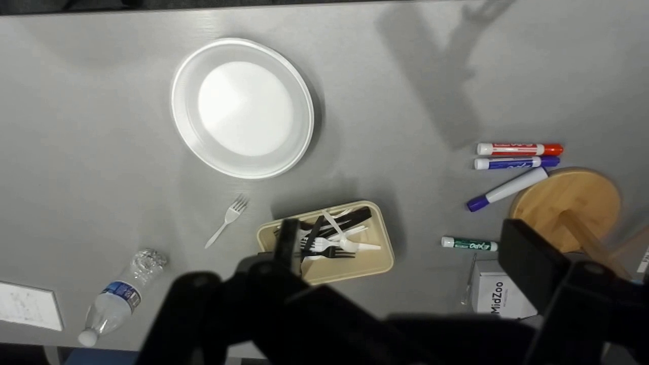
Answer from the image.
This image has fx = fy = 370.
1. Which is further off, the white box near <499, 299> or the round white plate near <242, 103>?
white box
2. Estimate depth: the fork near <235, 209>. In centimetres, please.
68.1
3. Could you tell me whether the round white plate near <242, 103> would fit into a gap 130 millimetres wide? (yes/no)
No.
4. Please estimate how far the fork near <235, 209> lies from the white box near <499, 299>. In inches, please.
20.1
